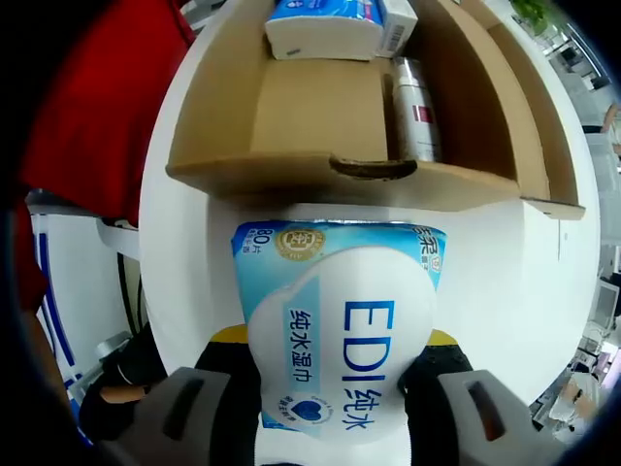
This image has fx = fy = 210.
distance camera the silver can near (415, 107)
Measure in meters.
approx. 0.117 metres
How far into the scene is the spot at pixel (331, 212), counting from the camera in meters?
approx. 0.147 metres
Range to the spot at pixel (263, 113) in meters?
approx. 0.141 metres
Determine the distance from the spot at pixel (343, 175) to the silver can near (415, 107). Measure in meters.
approx. 0.103 metres
From the camera's point of view, is the spot at pixel (467, 202) or the spot at pixel (407, 126) farther away?
the spot at pixel (407, 126)
At what distance from the camera does the spot at pixel (352, 373) appear in meters?
approx. 0.060 metres
How far from the camera would you say the spot at pixel (343, 175) is in meters?
approx. 0.072 metres
Can you tell how far the spot at pixel (306, 346) is from the camera in meters?
approx. 0.063 metres
